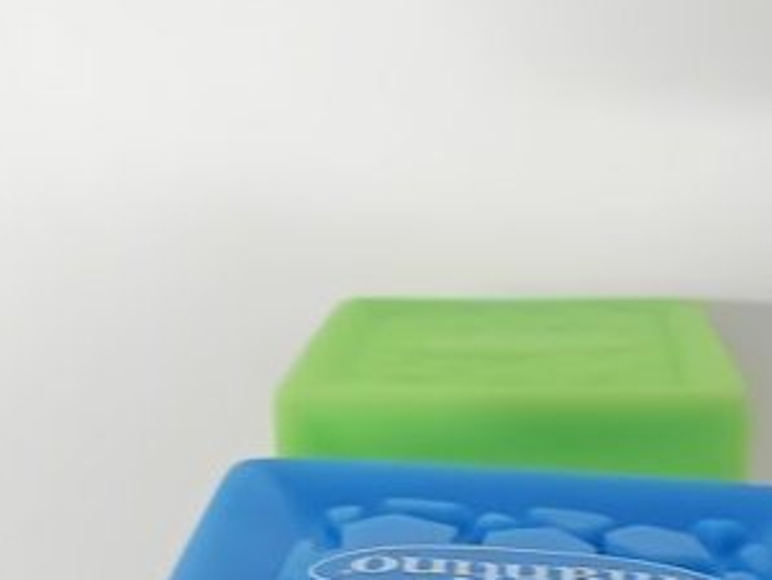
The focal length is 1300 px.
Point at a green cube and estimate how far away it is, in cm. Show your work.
Pixel: (542, 386)
Endpoints: (292, 368), (745, 392)
Size in the image = sqrt((745 - 292)**2 + (392 - 368)**2) = 454 px
Real size ~ 5.3 cm
Distance = focal length * real size / size in the image = 1300 * 5.3 / 454 = 15.2 cm
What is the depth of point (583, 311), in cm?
18.3
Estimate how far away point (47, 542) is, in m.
0.200
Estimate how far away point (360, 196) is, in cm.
18.5
